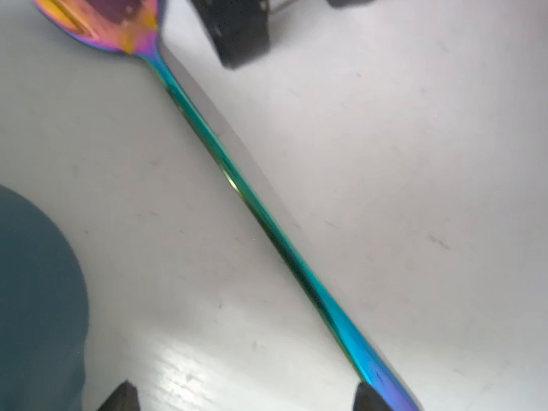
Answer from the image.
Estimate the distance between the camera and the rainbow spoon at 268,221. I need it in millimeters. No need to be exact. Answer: Roughly 114 mm.
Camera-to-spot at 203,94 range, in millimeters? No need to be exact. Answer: Roughly 108 mm.
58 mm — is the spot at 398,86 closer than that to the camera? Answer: Nope.
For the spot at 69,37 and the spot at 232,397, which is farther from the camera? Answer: The spot at 232,397.
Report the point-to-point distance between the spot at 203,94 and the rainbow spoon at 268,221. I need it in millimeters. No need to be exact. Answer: Roughly 44 mm.
